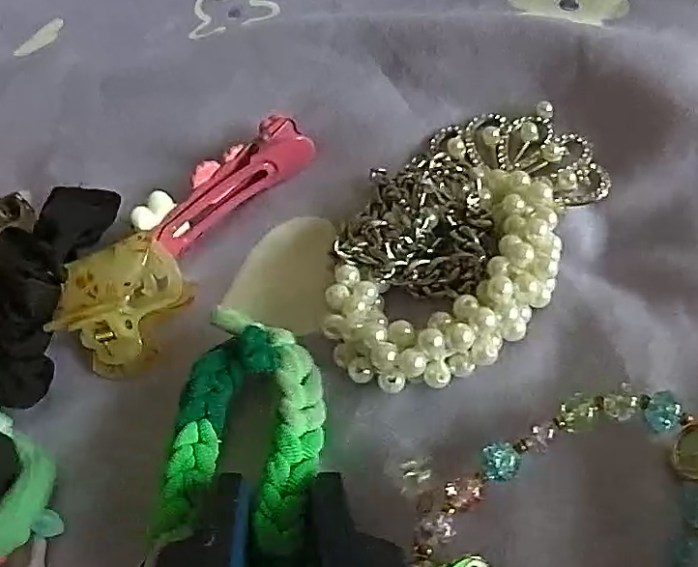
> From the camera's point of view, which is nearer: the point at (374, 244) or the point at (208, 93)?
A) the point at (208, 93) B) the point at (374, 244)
B
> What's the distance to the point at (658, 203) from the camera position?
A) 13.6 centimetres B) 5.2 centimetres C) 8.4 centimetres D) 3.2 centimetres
A
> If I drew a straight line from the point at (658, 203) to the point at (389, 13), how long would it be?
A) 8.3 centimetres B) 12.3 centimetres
B
